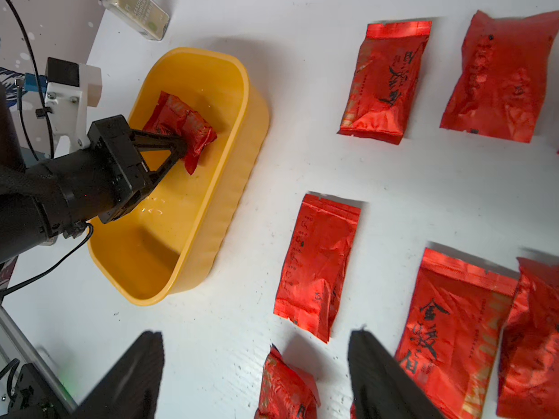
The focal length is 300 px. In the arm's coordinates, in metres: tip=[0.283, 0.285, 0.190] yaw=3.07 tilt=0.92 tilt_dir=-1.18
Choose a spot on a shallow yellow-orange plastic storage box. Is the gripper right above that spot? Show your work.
Shallow yellow-orange plastic storage box: pixel (153, 251)
Going straight down, the gripper lands at: (369, 309)
Error right in the picture ≈ -0.244 m
Error up in the picture ≈ 0.052 m
Picture right, in the arm's axes = (cos(yaw), sin(yaw)) = (cos(3.07), sin(3.07)) = (-0.997, 0.072)
Picture up, in the arm's axes = (-sin(yaw), cos(yaw)) = (-0.072, -0.997)
Move = error right × picture right + error up × picture up = -0.244 × (-0.997, 0.072) + 0.052 × (-0.072, -0.997) = (0.240, -0.069) m
Target = tip + move = (0.283, 0.285) + (0.240, -0.069) = (0.523, 0.216) m
Length of the move = √(0.240² + (-0.069)²) = 0.250 m
Lined up (within 0.02 m)? 0.250 ≥ 0.02, so no
